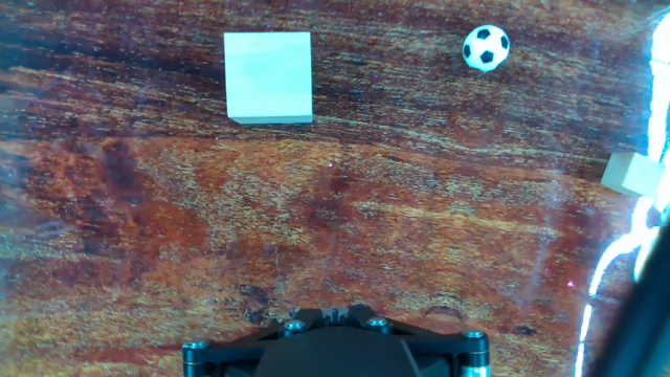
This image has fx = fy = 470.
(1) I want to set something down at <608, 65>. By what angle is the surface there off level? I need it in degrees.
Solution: 0
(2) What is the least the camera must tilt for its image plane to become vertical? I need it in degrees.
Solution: 86
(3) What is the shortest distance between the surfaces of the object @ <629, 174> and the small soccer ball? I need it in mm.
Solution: 130
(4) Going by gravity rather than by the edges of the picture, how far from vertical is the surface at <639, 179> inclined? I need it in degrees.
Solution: 86
